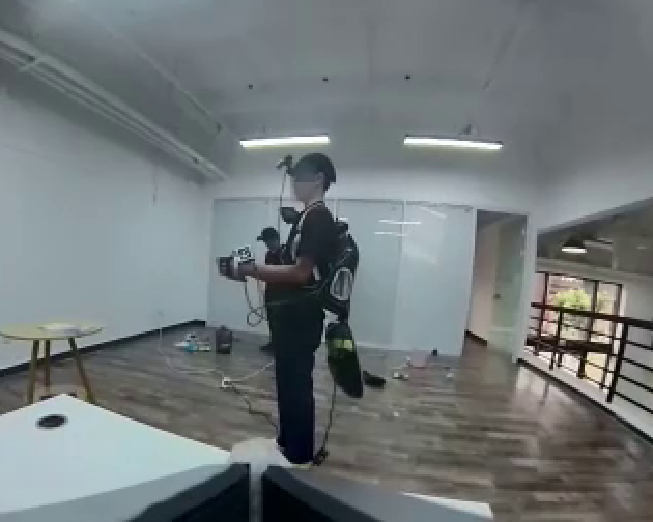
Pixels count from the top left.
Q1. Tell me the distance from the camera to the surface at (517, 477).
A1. approx. 1.49 m

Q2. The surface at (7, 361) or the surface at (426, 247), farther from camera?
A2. the surface at (426, 247)

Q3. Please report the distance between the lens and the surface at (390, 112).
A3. approx. 4.42 m

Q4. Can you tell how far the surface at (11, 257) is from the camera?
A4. approx. 1.87 m

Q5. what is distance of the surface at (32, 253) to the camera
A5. approx. 2.09 m

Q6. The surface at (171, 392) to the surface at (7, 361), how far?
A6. approx. 1.56 m

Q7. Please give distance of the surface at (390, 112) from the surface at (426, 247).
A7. approx. 1.95 m

